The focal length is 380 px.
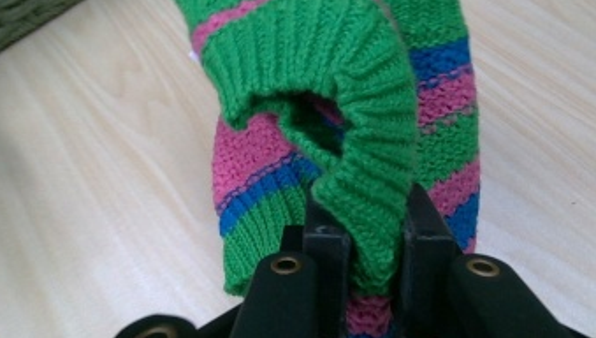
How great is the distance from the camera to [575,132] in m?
0.202

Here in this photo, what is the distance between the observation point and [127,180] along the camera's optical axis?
0.805 feet

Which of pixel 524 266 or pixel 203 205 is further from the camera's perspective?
pixel 203 205

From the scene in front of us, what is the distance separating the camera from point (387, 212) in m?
0.078

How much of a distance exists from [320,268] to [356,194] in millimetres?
16

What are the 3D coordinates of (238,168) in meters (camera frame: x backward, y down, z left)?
(-0.117, 0.000, 0.018)

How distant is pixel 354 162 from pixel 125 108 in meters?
0.233

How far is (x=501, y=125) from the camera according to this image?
0.211 metres

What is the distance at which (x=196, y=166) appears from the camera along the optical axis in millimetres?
239

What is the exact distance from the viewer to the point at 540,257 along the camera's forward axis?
18.2 cm

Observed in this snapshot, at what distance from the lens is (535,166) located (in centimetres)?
19.9

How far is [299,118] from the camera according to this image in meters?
0.093

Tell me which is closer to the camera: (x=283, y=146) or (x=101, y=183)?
(x=283, y=146)

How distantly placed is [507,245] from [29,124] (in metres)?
0.315

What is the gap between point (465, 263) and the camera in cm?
6.9

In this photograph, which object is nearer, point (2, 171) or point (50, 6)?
point (2, 171)

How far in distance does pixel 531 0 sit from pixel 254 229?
244 mm

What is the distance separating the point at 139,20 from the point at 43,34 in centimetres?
8.0

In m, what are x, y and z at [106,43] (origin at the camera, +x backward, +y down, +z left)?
(-0.294, -0.093, 0.142)

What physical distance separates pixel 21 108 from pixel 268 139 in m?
0.261

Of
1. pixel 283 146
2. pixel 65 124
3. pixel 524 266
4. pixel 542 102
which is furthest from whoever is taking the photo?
pixel 65 124

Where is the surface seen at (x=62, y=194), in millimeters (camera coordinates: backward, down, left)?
(-251, 16, 148)

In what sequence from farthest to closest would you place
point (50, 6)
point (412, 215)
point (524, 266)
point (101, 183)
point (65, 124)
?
point (50, 6), point (65, 124), point (101, 183), point (524, 266), point (412, 215)
